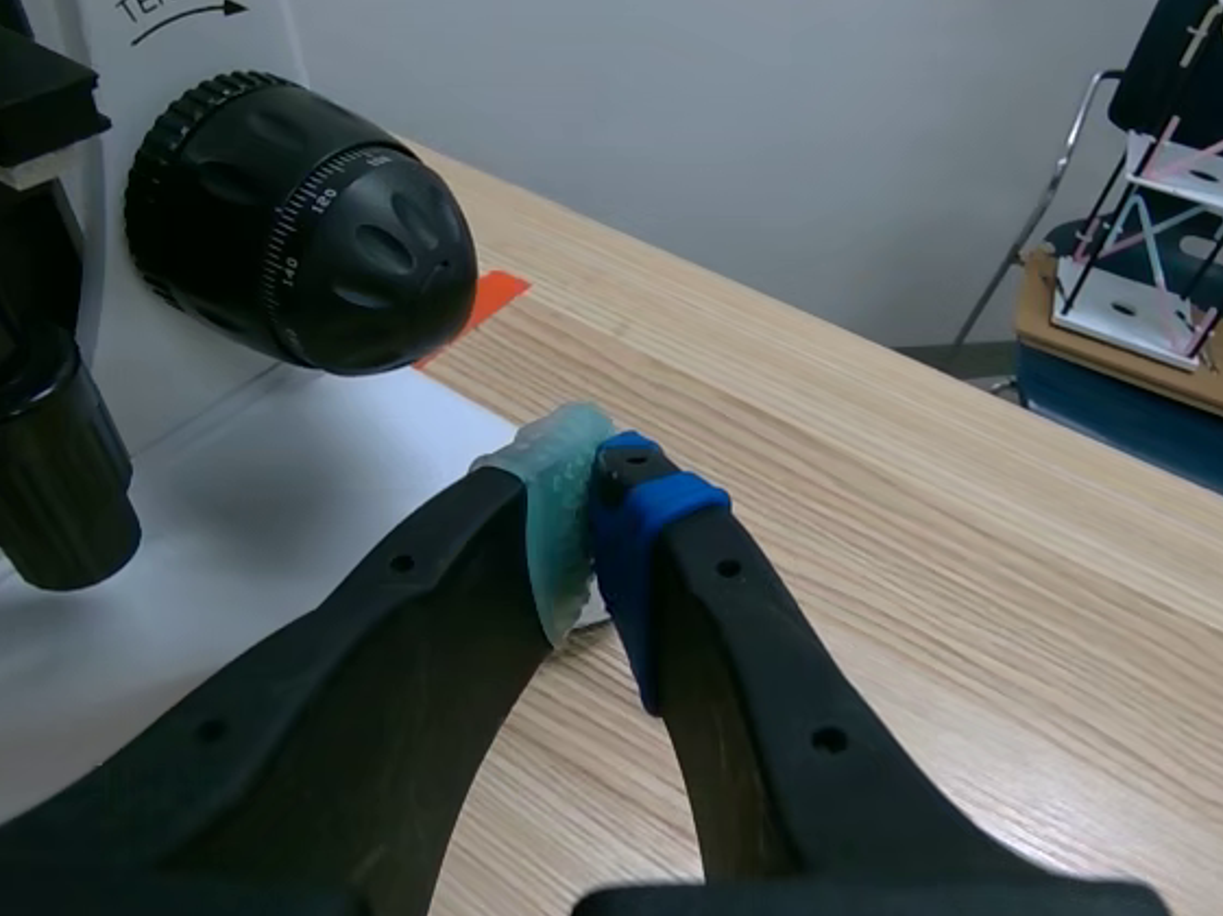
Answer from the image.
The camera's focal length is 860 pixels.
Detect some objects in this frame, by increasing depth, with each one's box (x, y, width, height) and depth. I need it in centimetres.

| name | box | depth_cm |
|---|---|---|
| orange paper | [416, 270, 114, 99] | 38.5 |
| white shelf model | [1053, 257, 146, 116] | 92.3 |

